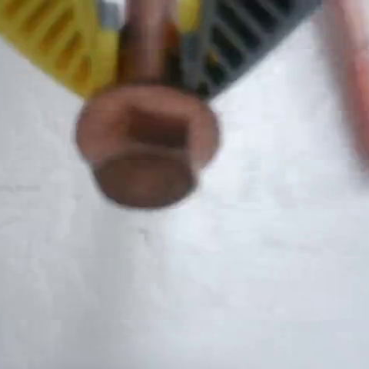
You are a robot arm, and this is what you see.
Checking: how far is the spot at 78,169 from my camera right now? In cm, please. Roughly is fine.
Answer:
20
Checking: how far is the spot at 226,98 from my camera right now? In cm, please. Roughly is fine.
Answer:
19
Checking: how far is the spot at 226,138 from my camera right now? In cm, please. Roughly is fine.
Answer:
19
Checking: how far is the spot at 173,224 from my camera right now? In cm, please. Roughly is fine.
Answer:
21
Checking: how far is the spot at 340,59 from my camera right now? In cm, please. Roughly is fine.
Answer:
18
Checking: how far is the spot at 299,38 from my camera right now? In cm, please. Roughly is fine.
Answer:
18
